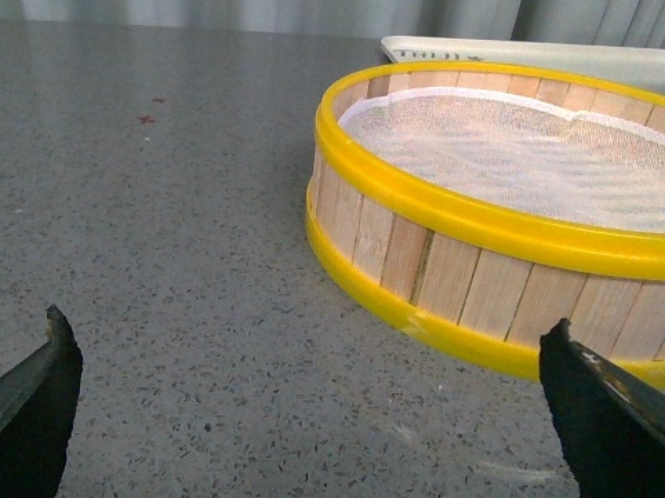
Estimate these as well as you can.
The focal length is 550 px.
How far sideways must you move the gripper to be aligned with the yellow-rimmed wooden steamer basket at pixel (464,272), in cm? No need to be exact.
7 right

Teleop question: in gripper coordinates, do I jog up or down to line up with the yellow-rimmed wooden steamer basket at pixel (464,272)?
down

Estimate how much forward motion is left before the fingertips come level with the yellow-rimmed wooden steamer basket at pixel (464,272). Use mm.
91

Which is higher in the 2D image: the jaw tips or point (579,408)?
the jaw tips

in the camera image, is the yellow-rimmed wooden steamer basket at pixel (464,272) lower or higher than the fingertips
higher

